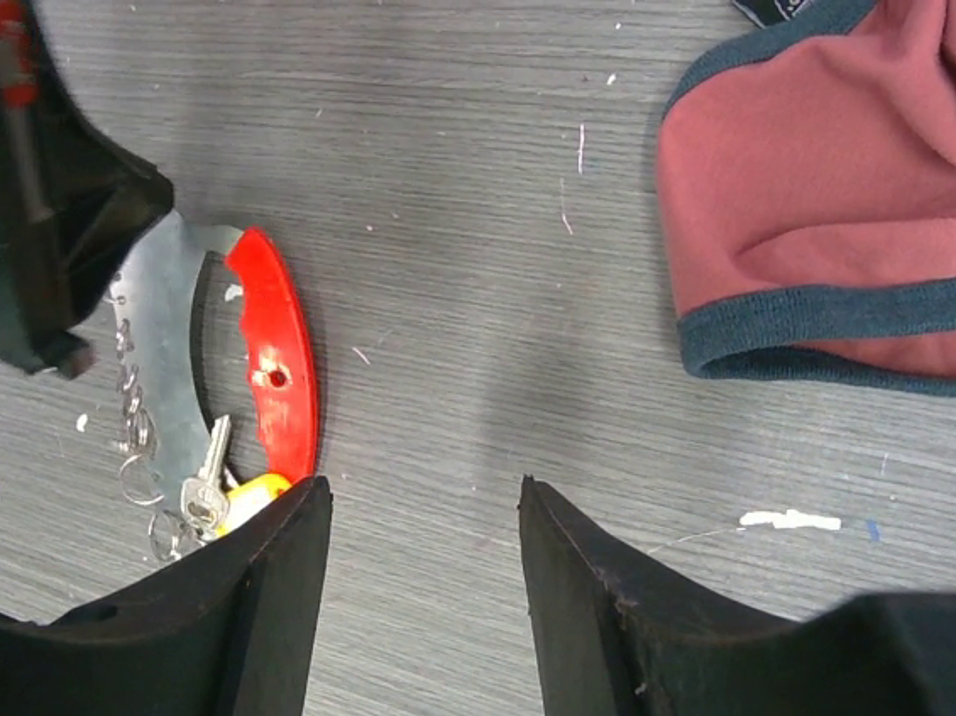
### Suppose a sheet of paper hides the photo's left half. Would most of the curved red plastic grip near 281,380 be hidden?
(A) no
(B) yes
(B) yes

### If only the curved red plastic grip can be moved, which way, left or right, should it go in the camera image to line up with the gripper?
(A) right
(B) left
(A) right

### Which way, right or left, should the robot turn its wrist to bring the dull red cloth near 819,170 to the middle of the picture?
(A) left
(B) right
(B) right

